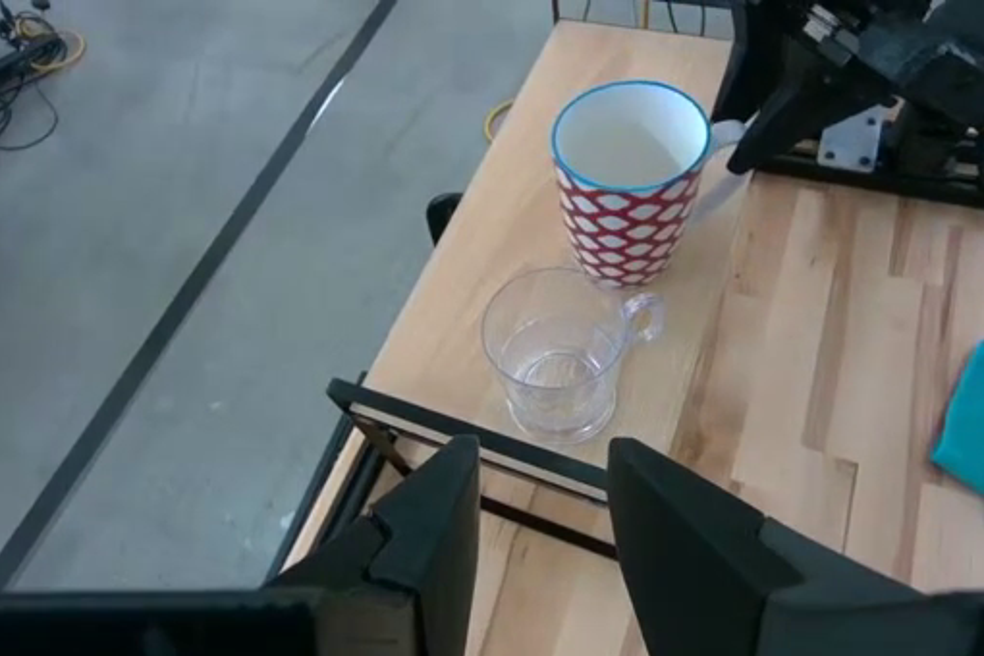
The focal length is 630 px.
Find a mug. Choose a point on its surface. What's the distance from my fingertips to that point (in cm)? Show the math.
Where the fingertips would meet: at (545, 463), depth ≈ 11.0 cm
Mug: at (633, 136), depth ≈ 34.9 cm
Ahead = object depth - fingertip depth = 34.9 - 11.0 = 23.9 cm
Right of the fingertips ≈ 7.2 cm
Down from the fingertips ≈ -14.1 cm
Straight-line distance = sqrt(ahead^2 + right^2 + down^2) = sqrt(23.9^2 + 7.2^2 + (-14.1)^2) = 28.7 cm
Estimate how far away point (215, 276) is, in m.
1.851
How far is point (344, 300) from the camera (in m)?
1.737
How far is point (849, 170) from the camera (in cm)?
59.4
